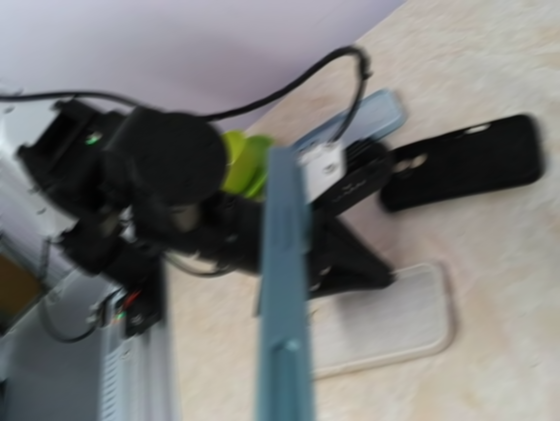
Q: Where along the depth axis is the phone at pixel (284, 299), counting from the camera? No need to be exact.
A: That's 86 millimeters.
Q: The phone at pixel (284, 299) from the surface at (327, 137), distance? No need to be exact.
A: Around 485 millimeters, point to point.
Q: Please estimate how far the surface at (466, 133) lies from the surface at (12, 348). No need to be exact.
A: Approximately 904 millimeters.
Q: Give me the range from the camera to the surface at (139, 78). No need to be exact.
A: I'd estimate 680 millimeters.
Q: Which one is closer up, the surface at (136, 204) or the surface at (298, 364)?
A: Pretty sure it's the surface at (298, 364).
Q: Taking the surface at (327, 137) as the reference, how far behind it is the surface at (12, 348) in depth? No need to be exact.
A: My estimate is 259 millimeters.
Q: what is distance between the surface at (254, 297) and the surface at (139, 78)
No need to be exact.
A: ~420 millimeters
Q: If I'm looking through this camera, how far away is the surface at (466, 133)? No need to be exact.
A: I'd estimate 402 millimeters.
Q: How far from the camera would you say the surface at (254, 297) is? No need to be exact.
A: Looks like 462 millimeters.
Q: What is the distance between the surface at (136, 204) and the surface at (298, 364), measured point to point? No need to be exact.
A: Close to 227 millimeters.
